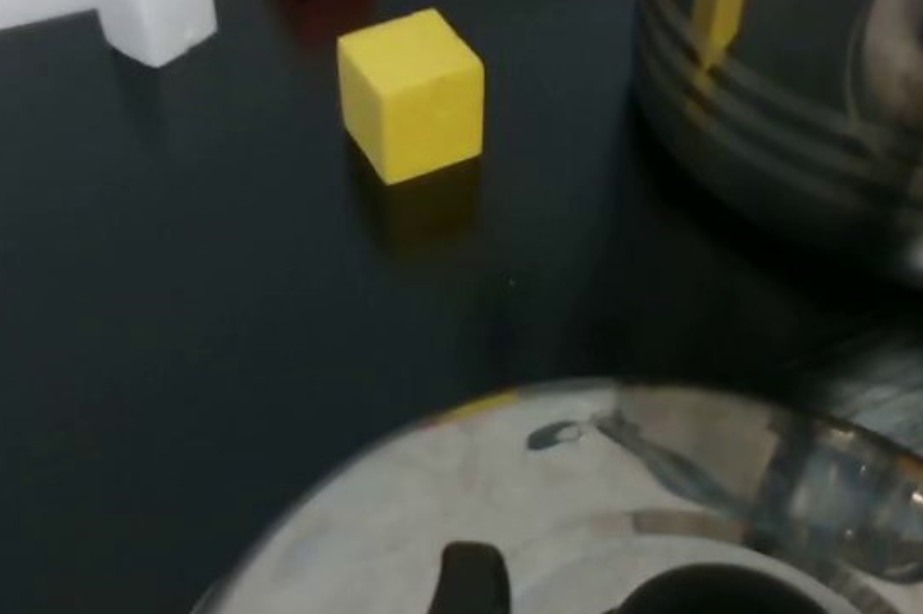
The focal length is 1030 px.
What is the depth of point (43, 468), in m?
0.277
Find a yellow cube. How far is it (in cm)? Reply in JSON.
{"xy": [408, 75], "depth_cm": 33.7}
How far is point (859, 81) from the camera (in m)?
0.264
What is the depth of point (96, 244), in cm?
34.1
